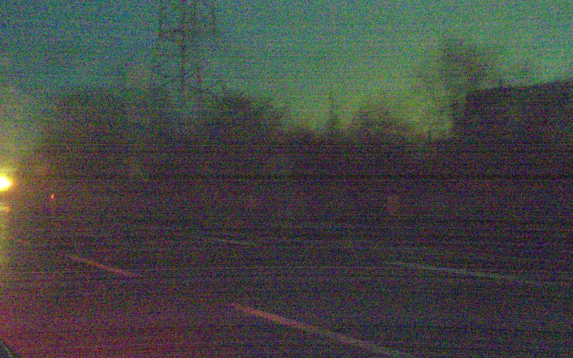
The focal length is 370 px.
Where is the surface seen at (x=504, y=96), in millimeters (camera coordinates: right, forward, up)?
(10977, 18044, 4048)

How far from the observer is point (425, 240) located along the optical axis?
19.3 m

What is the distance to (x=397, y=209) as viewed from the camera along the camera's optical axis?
18690 millimetres

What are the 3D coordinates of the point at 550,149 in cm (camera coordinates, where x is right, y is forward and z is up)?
(1247, 1676, 136)

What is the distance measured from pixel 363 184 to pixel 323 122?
655cm

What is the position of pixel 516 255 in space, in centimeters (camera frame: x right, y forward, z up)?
(1131, 1757, -365)

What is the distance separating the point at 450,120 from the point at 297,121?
9.65m

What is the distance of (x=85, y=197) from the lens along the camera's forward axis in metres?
37.9

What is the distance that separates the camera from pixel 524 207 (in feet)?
52.2

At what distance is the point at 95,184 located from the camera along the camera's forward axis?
39979 millimetres

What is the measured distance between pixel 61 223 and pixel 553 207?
2128 centimetres

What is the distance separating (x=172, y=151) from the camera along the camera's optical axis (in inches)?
1664

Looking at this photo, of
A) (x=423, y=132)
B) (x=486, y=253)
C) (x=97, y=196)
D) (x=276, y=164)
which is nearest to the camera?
(x=486, y=253)

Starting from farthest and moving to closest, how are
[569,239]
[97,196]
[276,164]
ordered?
1. [97,196]
2. [276,164]
3. [569,239]

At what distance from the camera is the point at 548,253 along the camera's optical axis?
15962 mm

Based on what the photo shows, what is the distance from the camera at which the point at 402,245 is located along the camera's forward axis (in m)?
20.0

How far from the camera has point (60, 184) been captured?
4877cm

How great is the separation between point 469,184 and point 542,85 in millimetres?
5569

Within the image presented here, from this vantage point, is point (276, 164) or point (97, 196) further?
point (97, 196)

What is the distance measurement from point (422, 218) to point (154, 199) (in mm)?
24376

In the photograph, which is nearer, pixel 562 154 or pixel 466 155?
pixel 562 154

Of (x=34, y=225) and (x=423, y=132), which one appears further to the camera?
(x=423, y=132)

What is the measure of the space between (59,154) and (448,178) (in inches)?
1944
